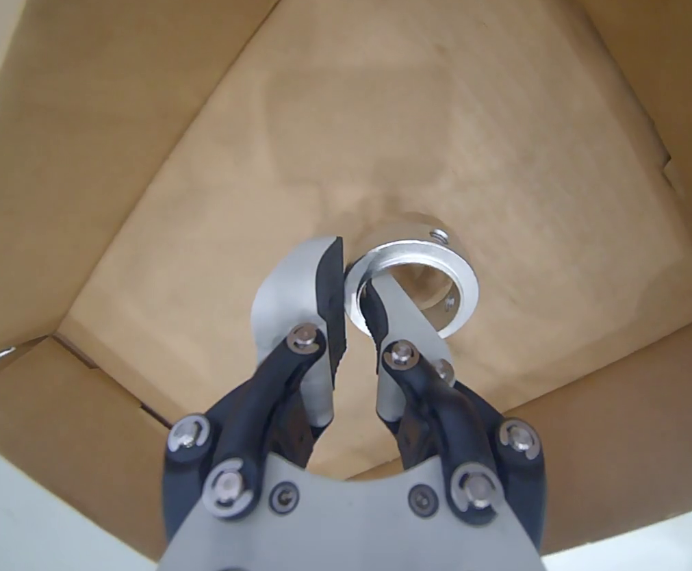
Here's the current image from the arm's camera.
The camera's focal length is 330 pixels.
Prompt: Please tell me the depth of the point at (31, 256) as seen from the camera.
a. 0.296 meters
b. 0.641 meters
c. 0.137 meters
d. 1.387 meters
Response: c. 0.137 meters

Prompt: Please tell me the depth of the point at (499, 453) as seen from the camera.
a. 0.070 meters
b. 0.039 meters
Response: a. 0.070 meters

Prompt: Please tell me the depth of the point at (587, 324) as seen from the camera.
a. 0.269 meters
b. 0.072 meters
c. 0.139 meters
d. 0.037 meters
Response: c. 0.139 meters

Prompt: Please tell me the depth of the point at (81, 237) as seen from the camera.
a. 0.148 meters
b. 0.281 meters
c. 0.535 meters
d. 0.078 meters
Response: a. 0.148 meters

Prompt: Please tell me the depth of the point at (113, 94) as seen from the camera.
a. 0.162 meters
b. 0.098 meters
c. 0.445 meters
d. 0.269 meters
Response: b. 0.098 meters

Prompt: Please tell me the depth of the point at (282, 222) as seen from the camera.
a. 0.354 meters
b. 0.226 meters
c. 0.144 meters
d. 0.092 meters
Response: c. 0.144 meters

